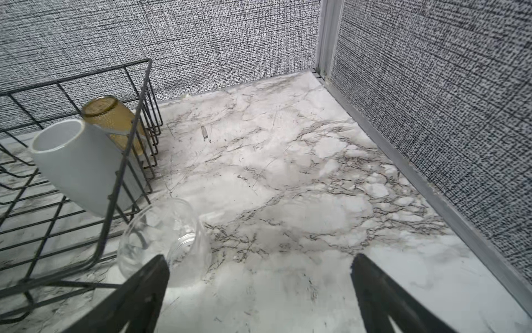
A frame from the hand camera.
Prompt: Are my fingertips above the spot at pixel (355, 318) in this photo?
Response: yes

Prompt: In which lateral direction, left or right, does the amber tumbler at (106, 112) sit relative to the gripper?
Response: left

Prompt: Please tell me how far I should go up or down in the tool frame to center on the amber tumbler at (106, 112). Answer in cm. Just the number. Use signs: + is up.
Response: 2.3

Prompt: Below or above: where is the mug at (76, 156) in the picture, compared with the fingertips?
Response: above

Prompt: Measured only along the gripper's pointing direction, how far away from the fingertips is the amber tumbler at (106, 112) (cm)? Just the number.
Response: 21.1

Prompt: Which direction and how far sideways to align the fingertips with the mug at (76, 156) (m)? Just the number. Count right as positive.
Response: -0.179

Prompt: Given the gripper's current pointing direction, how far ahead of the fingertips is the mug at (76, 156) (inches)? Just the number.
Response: 4.2

